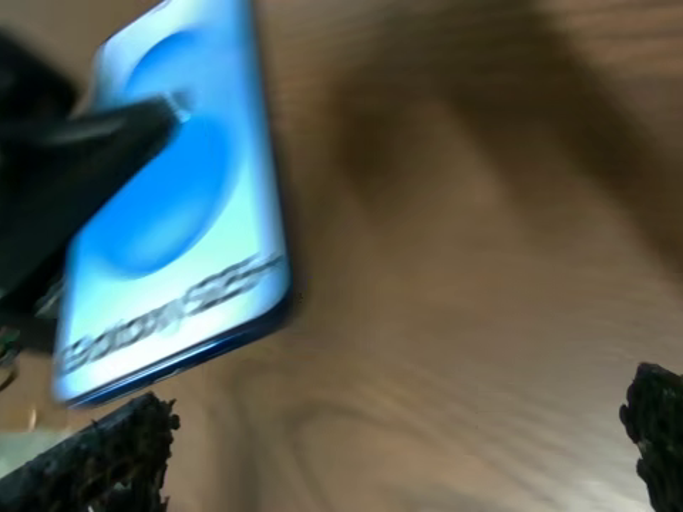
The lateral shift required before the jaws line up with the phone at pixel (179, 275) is 2 in to the left.
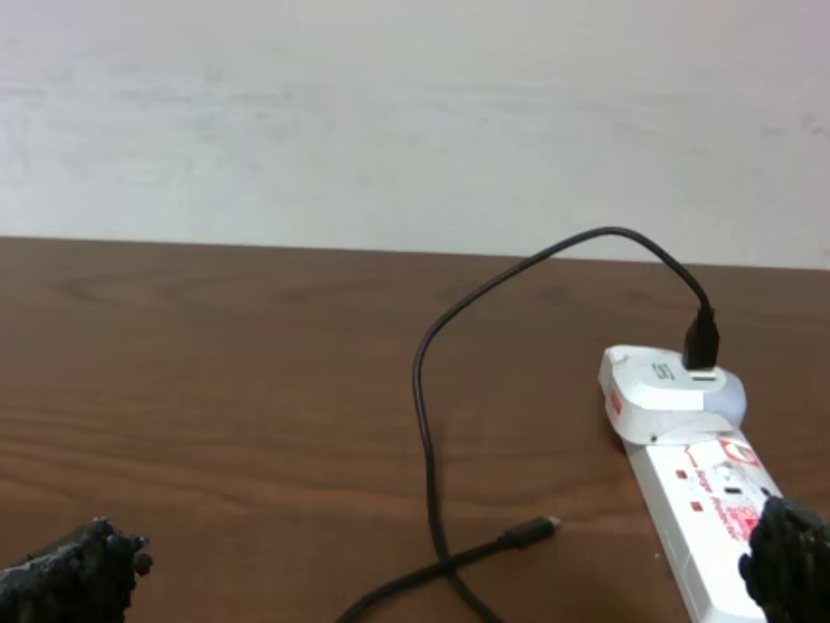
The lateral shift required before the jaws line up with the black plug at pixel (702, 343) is 6 in to the right.
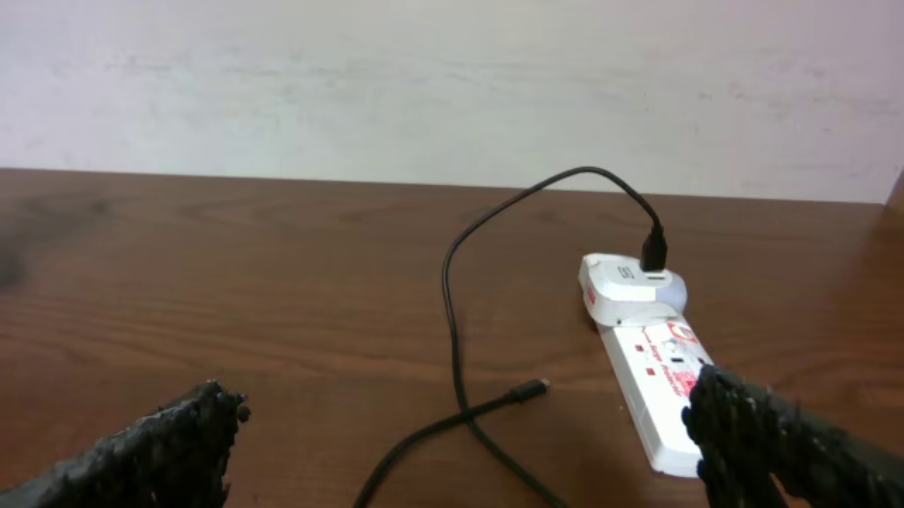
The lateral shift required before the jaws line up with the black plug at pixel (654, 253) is 6 in to the right.
